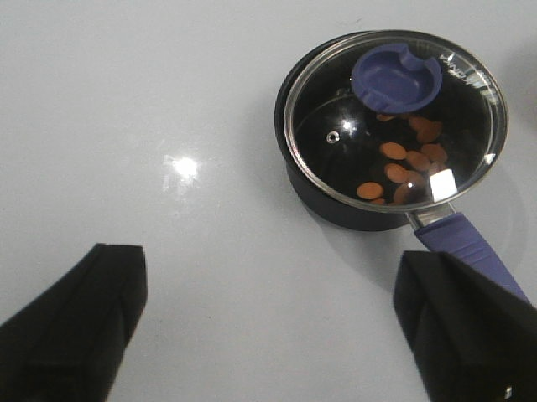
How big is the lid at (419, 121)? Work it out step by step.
True size ≈ 17.3 cm
Opposite edges: (284, 121), (506, 121)
Size in pixels = 506 - 284 = 222 px
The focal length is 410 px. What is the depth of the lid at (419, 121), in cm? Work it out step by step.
Distance = focal length × true size / size in pixels = 410 × 17.3 / 222 = 32.0 cm
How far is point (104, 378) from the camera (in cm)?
8.2
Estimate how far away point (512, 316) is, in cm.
7.7
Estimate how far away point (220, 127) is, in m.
0.455
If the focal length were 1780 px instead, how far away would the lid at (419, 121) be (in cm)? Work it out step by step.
Distance = focal length × true size / size in pixels = 1780 × 17.3 / 222 = 138.7 cm
